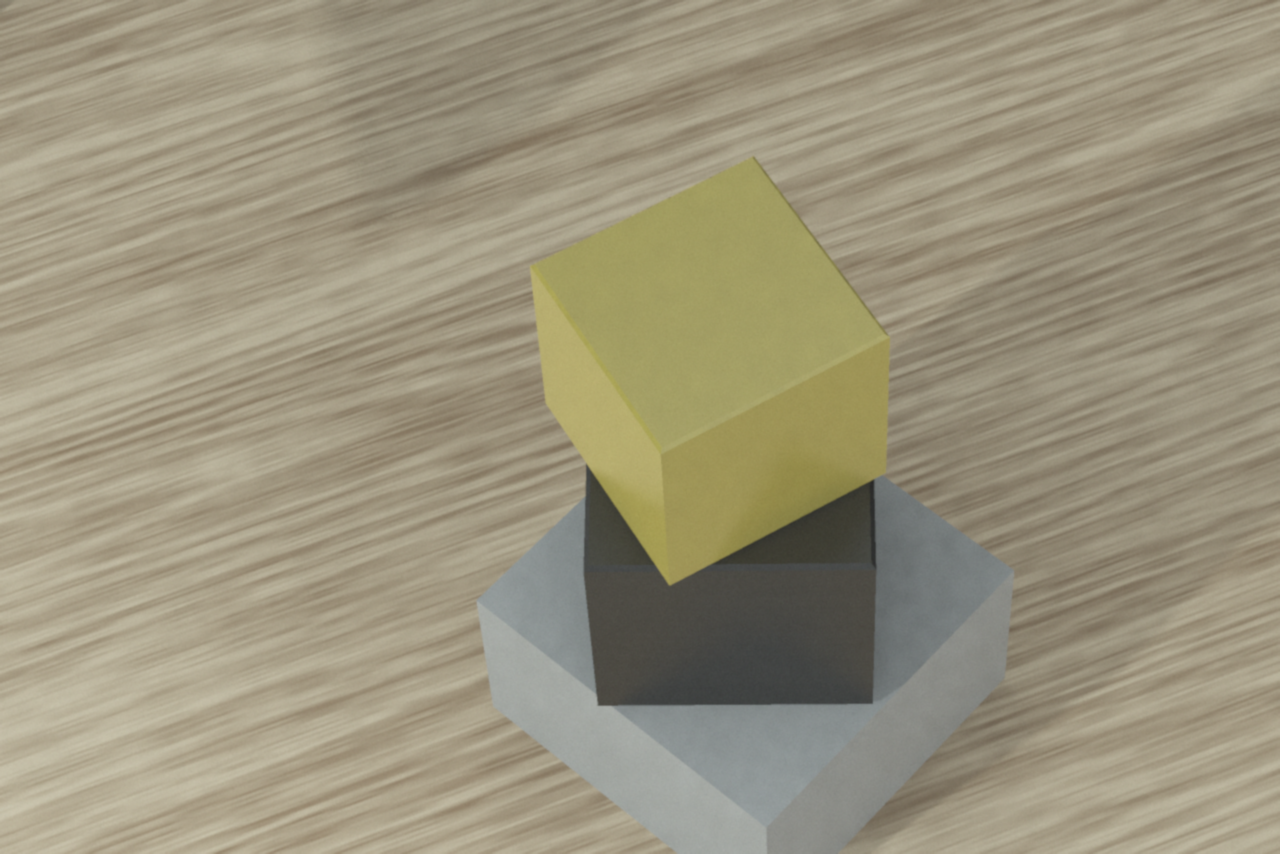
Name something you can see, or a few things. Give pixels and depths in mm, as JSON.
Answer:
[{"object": "cube", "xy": [713, 368], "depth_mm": 509}]

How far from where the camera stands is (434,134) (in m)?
0.68

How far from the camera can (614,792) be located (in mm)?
599

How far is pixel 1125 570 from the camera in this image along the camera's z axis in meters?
0.62

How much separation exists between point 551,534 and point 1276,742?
4.93 inches

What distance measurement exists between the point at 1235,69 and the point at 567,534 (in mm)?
174

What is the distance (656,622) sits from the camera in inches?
21.60

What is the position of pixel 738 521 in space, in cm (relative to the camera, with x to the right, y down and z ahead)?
(1.4, 1.4, 52.9)

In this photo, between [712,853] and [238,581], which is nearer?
[712,853]

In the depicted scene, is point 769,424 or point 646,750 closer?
point 769,424

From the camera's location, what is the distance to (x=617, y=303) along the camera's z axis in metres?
0.52

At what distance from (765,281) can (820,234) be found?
5.81 inches

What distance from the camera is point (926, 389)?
64.4 cm

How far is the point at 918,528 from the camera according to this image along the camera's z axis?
0.59 m

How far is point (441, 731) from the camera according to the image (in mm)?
611

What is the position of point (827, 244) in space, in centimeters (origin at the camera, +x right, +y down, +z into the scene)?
(3.4, -3.3, 66.2)

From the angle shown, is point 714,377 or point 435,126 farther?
point 435,126

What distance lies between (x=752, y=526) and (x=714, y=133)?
0.16 m
